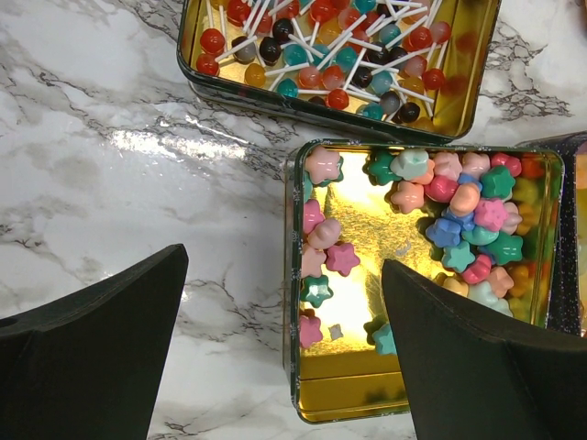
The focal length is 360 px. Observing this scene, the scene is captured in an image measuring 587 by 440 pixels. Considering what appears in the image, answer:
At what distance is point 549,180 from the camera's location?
0.23 metres

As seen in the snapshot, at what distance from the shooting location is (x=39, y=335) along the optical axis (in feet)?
0.24

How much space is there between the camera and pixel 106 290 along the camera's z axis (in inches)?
4.14

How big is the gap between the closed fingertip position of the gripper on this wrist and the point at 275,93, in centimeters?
9.4

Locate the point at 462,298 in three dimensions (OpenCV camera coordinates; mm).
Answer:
(47, 21, 100)

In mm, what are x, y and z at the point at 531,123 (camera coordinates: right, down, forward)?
(183, -79, 276)

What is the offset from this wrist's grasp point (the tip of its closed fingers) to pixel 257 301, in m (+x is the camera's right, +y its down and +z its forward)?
(-0.021, 0.036, 0.106)

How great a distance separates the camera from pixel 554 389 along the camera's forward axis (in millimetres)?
52

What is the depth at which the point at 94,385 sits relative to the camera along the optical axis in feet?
0.28

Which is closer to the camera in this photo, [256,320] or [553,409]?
[553,409]

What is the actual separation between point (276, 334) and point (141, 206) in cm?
12.9

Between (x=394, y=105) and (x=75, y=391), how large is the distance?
0.23 meters

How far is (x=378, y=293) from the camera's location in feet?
0.87

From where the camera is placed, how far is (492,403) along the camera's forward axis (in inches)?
2.61

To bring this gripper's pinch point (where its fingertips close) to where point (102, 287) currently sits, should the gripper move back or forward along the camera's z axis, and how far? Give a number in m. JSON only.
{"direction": "back", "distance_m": 0.041}

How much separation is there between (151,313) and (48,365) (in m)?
0.05

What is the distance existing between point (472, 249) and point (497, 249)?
1.7 cm

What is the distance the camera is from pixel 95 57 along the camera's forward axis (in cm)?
21.8

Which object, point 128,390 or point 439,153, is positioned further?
point 439,153

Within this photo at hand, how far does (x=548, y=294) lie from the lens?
0.781 ft

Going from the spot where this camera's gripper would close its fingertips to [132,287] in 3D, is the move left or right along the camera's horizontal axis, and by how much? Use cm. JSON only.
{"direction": "left", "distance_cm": 4.3}

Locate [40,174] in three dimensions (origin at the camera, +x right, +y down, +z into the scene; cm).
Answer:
(-15.8, -3.1, 22.1)

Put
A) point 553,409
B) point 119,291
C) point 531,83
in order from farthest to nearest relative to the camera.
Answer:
point 531,83 > point 119,291 > point 553,409

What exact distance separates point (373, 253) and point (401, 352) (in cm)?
14.2

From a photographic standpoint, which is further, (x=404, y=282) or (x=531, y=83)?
(x=531, y=83)

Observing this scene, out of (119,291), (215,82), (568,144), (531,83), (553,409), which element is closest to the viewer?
(553,409)

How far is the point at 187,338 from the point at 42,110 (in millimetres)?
172
